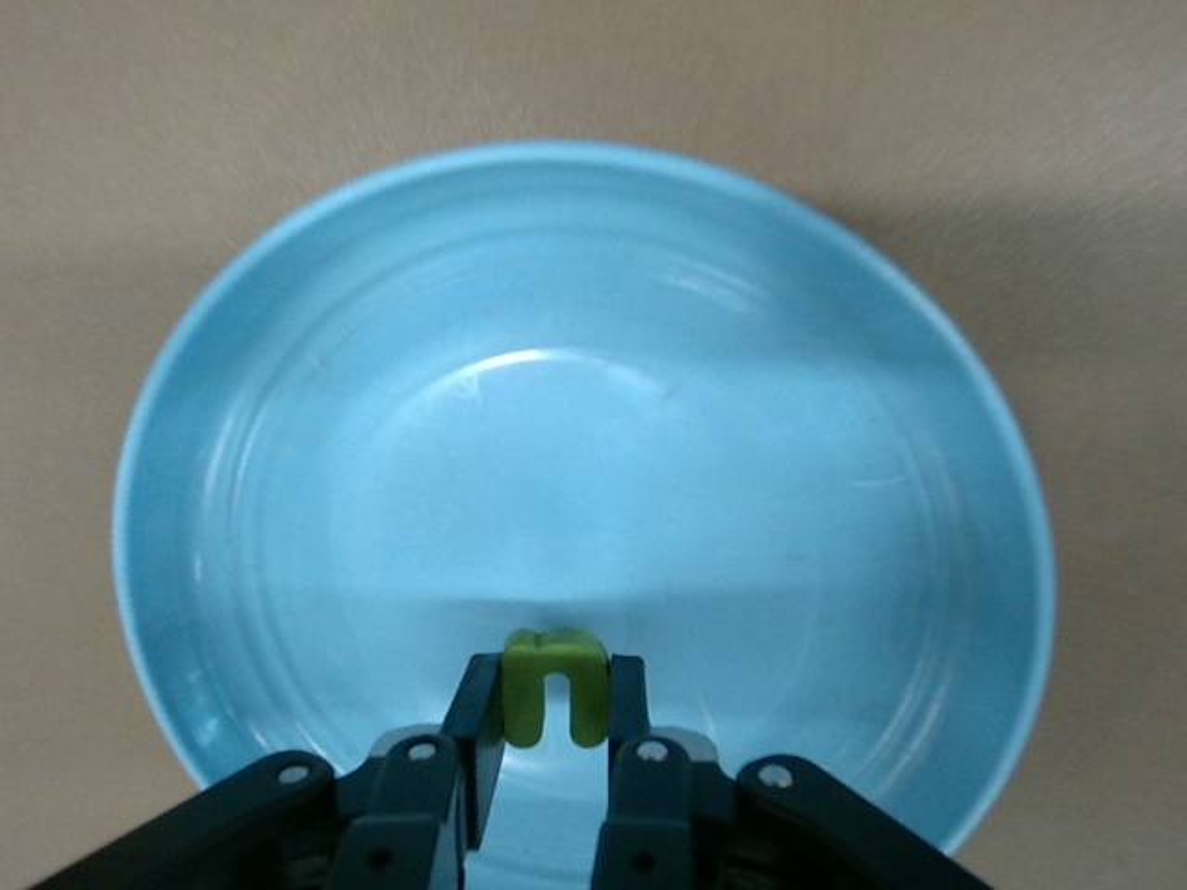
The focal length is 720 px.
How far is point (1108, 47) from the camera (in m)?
0.135
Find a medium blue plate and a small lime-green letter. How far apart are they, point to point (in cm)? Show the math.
Medium blue plate: pixel (373, 427), depth ~ 16.6 cm
Small lime-green letter: pixel (527, 698), depth ~ 14.9 cm
Offset in the image plane ~ 6.8 cm
Depth offset = 16.6 - 14.9 = 1.7 cm
Distance = sqrt(offset in the image plane**2 + depth offset**2) = sqrt(6.8**2 + 1.7**2) = 7.0 cm
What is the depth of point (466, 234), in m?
0.144
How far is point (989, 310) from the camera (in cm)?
15.0
